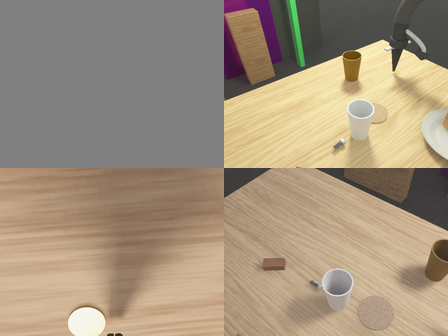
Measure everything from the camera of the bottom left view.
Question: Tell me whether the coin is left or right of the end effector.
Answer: left

